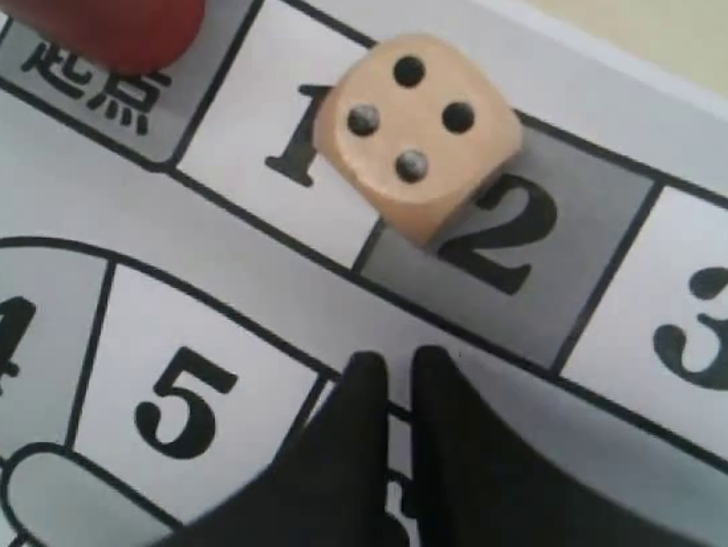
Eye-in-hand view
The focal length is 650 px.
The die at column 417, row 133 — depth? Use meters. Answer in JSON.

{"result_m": 0.111}

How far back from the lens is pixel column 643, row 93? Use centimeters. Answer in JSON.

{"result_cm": 13.2}

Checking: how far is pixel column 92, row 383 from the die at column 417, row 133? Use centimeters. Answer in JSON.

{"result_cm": 9.4}

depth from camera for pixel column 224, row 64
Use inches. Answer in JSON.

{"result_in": 5.7}

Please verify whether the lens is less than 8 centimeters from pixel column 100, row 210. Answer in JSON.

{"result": false}

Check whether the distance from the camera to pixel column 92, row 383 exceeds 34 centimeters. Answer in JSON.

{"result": false}

